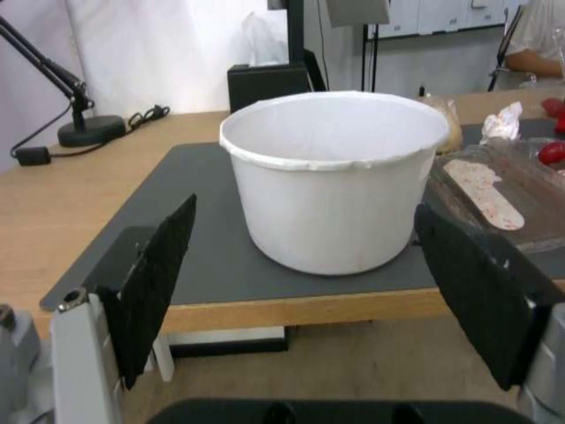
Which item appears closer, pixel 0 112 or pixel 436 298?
pixel 436 298

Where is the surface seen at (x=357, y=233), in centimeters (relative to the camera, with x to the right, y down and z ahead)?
(6.6, 1.4, 25.3)

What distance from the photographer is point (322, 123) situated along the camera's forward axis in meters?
0.405

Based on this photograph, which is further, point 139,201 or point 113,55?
point 113,55

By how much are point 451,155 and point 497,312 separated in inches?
16.04

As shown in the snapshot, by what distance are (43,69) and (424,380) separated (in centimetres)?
137.5

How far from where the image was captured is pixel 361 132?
37.8 cm

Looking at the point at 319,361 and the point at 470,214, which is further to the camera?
the point at 319,361

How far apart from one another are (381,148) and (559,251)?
19.2 centimetres

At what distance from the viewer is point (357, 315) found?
27.3cm

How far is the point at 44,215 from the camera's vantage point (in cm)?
41.4

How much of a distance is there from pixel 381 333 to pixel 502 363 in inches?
50.39

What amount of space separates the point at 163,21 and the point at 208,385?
3.180 ft

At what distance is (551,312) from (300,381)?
114.2cm

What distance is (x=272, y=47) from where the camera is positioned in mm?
739

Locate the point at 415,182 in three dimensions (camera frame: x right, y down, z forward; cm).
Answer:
(11.9, -2.0, 25.3)

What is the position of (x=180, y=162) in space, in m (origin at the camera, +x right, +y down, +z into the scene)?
(-0.191, -0.069, 0.538)

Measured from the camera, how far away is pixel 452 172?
1.302ft

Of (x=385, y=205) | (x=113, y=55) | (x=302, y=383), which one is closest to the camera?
(x=385, y=205)

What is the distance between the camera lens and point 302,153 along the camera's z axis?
0.415 m

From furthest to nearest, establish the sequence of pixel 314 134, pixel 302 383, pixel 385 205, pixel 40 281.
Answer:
pixel 302 383, pixel 314 134, pixel 40 281, pixel 385 205

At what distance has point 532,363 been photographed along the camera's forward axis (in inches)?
2.90

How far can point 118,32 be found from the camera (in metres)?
0.776
